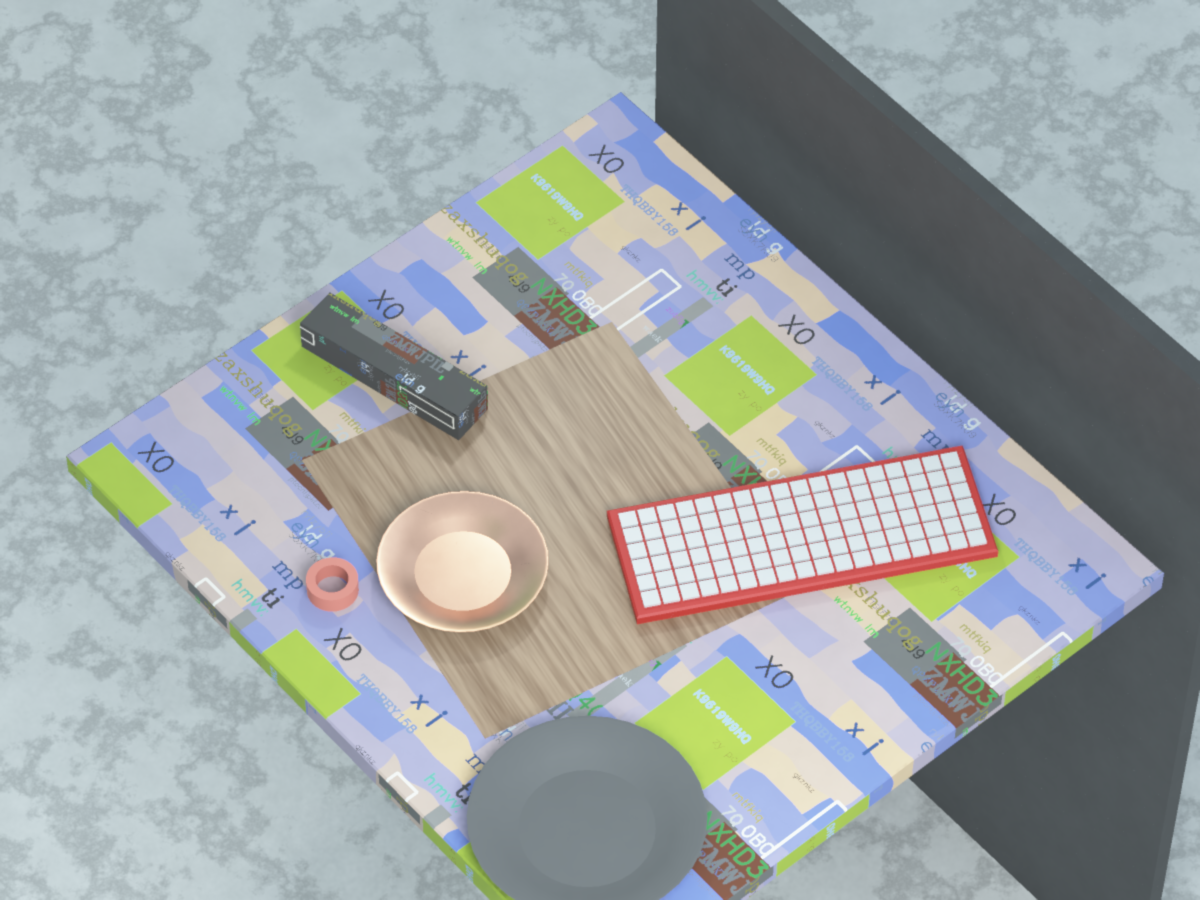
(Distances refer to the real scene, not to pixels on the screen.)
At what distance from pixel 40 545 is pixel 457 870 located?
0.67m

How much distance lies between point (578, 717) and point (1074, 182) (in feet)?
5.71

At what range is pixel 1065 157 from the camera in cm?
614.4

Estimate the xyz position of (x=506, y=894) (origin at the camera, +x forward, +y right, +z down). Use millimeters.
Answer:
(4512, -86, 409)

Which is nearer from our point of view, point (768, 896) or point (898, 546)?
point (898, 546)

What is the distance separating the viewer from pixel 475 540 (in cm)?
474.3

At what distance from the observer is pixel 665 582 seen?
4.70 m

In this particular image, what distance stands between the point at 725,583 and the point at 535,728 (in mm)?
248

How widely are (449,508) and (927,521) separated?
46.3 cm

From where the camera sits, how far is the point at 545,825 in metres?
4.55

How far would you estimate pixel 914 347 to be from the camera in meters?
5.01

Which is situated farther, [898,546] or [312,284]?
[312,284]

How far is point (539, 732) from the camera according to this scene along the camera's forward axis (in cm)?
459.1

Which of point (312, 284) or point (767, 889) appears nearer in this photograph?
point (767, 889)

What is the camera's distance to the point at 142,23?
627.2cm

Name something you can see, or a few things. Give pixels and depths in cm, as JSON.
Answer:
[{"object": "plate", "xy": [587, 813], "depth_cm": 456.0}]

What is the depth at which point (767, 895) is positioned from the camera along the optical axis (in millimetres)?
5507

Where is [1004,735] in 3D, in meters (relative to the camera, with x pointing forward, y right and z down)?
(5.340, 0.441, 0.311)
